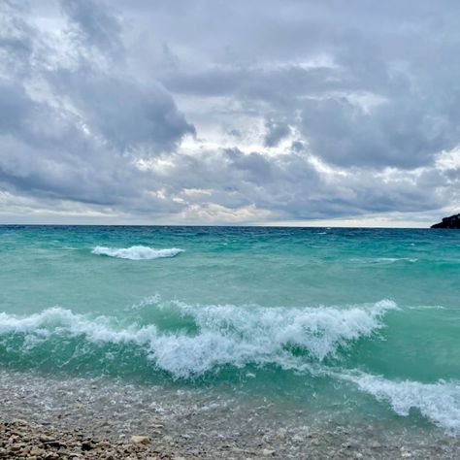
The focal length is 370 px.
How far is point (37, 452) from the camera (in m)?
4.938
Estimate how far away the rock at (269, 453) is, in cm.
551.6
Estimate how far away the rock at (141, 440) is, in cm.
560.2
